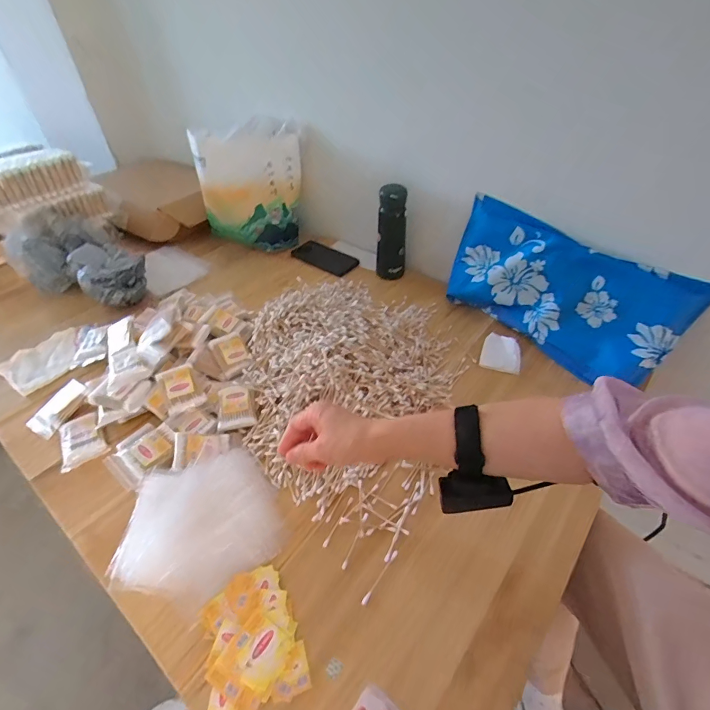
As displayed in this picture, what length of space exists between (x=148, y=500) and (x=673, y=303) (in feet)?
2.390

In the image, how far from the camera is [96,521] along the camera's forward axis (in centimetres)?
50.2

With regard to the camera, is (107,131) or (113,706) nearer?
(113,706)

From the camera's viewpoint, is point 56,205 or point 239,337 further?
point 56,205

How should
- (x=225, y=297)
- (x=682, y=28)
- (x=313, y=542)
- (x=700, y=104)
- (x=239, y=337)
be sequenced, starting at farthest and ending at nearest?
(x=225, y=297) > (x=239, y=337) > (x=313, y=542) > (x=700, y=104) > (x=682, y=28)

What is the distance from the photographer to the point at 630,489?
0.318 m

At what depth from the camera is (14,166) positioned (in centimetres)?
79.8

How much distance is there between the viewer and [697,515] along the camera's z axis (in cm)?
27.9

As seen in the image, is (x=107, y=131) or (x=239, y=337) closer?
(x=239, y=337)

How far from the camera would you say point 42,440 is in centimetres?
58.7

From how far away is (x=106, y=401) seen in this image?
1.957 feet

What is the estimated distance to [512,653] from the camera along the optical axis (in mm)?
429

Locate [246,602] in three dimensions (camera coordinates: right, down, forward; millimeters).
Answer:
(-116, 264, 432)

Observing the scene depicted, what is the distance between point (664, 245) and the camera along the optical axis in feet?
1.739

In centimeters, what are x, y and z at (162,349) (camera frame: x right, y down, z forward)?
(-30.2, -0.8, 63.5)

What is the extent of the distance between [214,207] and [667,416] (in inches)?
34.25

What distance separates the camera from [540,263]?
0.611 meters

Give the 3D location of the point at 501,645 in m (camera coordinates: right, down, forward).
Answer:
(0.157, 0.311, 0.435)

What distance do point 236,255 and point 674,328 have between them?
0.810 metres

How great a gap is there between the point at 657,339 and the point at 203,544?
654 millimetres

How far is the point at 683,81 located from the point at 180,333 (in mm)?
659

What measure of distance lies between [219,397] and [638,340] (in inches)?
24.40

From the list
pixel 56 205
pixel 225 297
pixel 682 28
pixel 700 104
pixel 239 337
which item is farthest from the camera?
pixel 56 205
